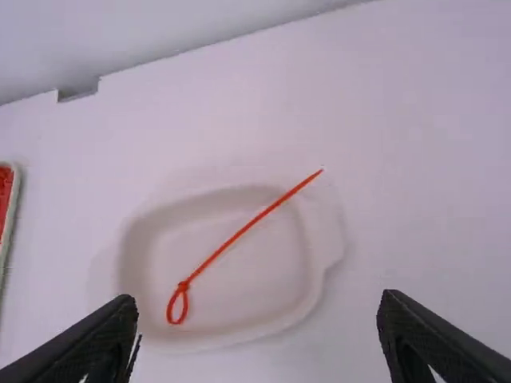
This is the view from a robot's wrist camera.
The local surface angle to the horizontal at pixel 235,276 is 1 degree.
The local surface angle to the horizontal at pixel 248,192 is 66 degrees.
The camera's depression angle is 64 degrees.
